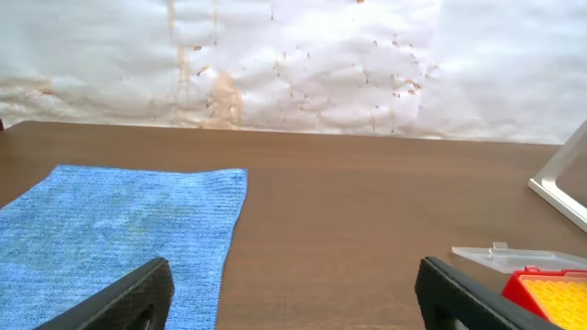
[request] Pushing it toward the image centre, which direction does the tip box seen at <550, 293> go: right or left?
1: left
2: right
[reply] 1
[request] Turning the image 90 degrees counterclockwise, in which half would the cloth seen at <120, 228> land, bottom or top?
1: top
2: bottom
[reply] 2
